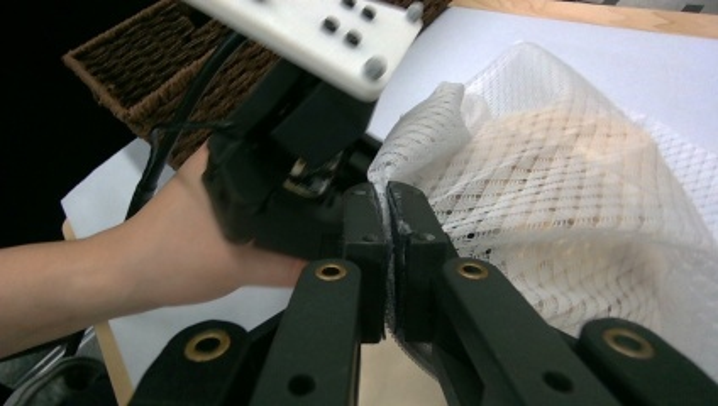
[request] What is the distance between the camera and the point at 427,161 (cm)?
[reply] Roughly 14.5 centimetres
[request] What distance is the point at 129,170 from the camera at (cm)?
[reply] Roughly 46.9 centimetres
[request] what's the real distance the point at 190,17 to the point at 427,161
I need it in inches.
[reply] Roughly 19.3 inches
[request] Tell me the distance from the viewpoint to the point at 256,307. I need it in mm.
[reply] Roughly 286 millimetres
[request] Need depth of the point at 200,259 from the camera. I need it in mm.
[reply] Roughly 167 millimetres
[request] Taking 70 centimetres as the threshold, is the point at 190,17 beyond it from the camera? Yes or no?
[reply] No
